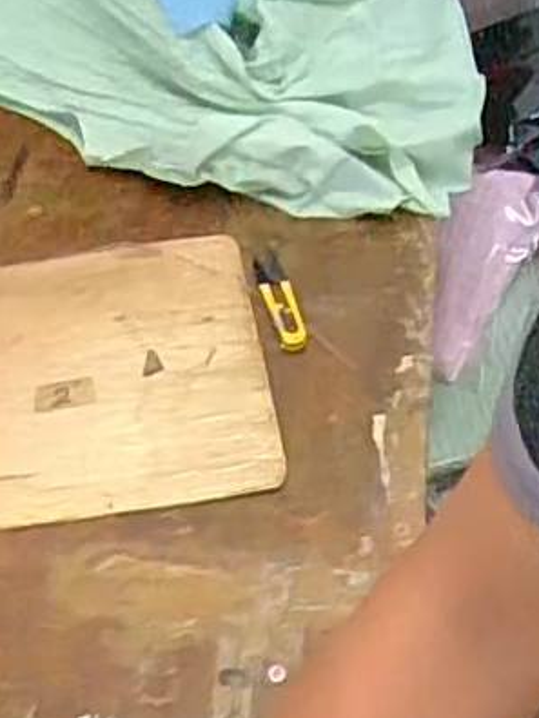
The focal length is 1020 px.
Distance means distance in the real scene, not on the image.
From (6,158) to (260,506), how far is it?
0.423 m

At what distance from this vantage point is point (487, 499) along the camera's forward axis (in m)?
0.381

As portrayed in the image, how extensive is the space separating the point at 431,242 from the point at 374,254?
47 mm

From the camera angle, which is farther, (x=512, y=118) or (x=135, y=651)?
(x=512, y=118)

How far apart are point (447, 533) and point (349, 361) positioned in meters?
0.400

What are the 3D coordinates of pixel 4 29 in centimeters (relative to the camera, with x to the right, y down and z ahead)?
(-25.2, -31.3, 96.1)

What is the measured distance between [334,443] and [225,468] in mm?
81

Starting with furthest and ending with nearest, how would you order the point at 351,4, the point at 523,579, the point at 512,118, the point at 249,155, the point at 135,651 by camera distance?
the point at 512,118 > the point at 351,4 > the point at 249,155 > the point at 135,651 > the point at 523,579

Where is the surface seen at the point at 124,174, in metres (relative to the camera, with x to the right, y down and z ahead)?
(-0.128, -0.162, 0.895)

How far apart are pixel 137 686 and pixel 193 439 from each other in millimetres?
180

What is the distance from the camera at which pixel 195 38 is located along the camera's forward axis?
0.916 meters

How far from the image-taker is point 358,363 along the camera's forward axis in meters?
0.783

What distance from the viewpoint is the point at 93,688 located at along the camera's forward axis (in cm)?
62.6

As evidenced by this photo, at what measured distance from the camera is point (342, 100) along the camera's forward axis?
913 millimetres

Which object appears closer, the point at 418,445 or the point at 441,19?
the point at 418,445

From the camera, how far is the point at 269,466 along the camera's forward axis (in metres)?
0.723

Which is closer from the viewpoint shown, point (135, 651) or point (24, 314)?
point (135, 651)

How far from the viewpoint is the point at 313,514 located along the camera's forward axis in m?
0.702

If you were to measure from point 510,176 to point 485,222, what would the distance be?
0.064 metres

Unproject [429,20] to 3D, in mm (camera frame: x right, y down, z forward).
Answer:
(147, -313, 947)

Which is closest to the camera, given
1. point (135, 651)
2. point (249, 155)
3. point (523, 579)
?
point (523, 579)

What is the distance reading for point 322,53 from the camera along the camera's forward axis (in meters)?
0.917

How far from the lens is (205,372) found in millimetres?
769
